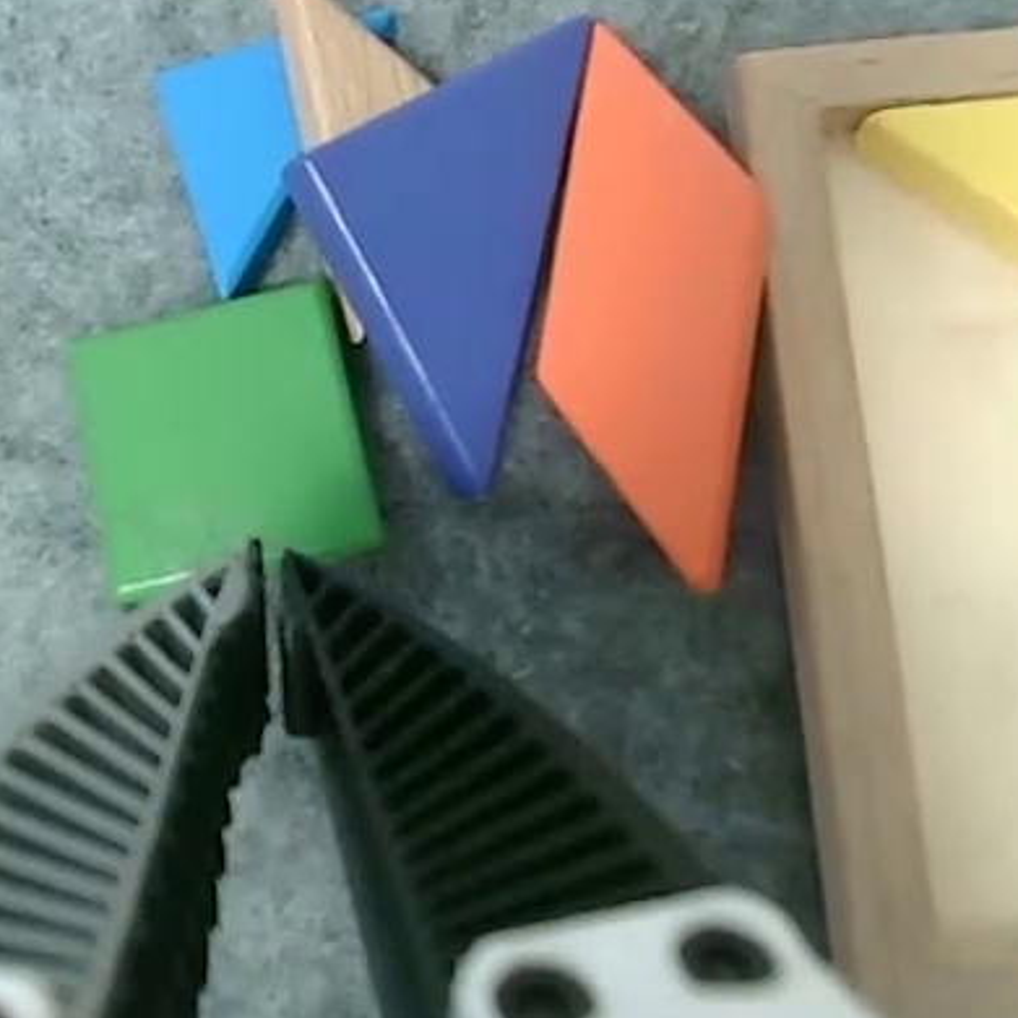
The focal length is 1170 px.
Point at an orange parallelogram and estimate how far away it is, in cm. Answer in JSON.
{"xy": [649, 316], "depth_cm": 14.4}
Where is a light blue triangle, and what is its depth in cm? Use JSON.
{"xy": [230, 157], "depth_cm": 15.7}
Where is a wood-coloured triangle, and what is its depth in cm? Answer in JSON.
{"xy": [339, 55], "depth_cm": 14.8}
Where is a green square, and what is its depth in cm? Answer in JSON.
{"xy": [222, 436], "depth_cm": 14.1}
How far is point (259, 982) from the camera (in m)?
0.143
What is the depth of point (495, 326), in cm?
14.4
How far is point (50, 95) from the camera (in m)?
0.171
